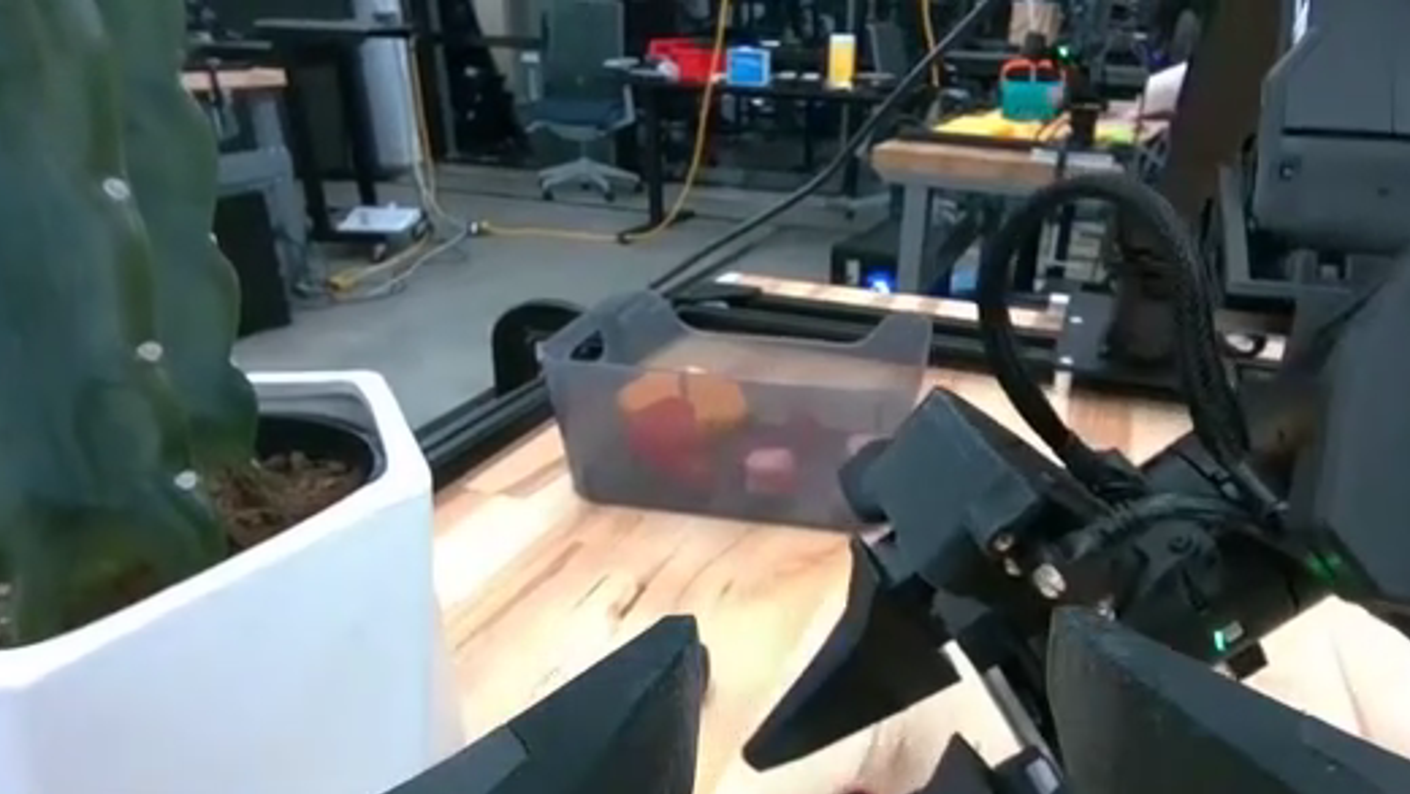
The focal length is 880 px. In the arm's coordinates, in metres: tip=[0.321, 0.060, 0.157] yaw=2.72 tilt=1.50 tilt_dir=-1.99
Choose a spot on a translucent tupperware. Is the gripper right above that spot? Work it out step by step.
Translucent tupperware: at (717, 421)
Going straight down, the gripper lands: below the picture
Gap right in the picture ~ -0.043 m
Gap up in the picture ~ 0.324 m
Picture right, in the arm's axes = (cos(yaw), sin(yaw)) = (cos(2.72), sin(2.72)) = (-0.912, 0.409)
Picture up, in the arm's axes = (-sin(yaw), cos(yaw)) = (-0.409, -0.912)
Move = gap right * picture right + gap up * picture up = -0.043 * (-0.912, 0.409) + 0.324 * (-0.409, -0.912) = (-0.093, -0.313) m
New position = tip + move = (0.321, 0.060) + (-0.093, -0.313) = (0.228, -0.253) m
Length of the move = sqrt((-0.093)**2 + (-0.313)**2) = 0.327 m
Lined up (within 0.02 m)? 0.327 >= 0.02, so no
